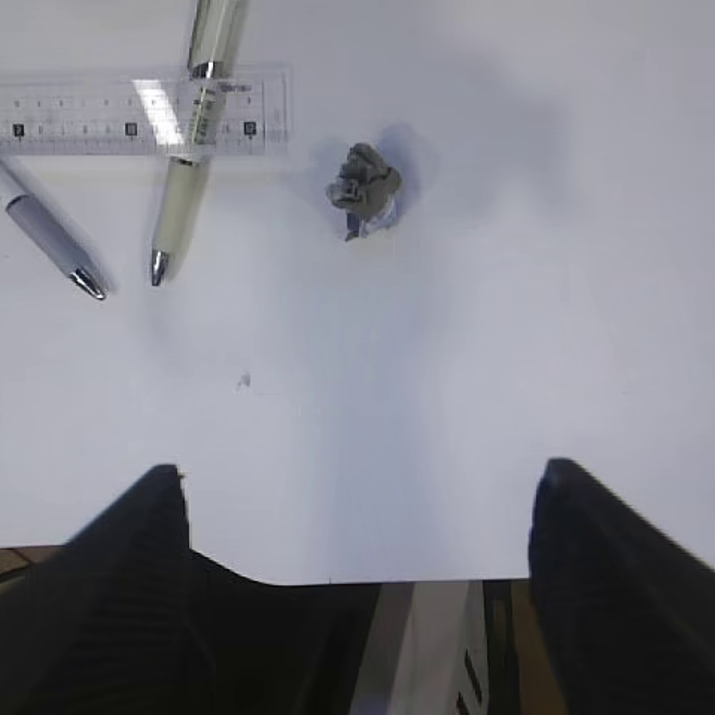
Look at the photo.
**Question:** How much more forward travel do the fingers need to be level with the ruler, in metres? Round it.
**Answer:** 0.22m

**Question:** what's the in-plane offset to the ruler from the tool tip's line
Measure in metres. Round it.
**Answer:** Left: 0.12m and up: 0.03m

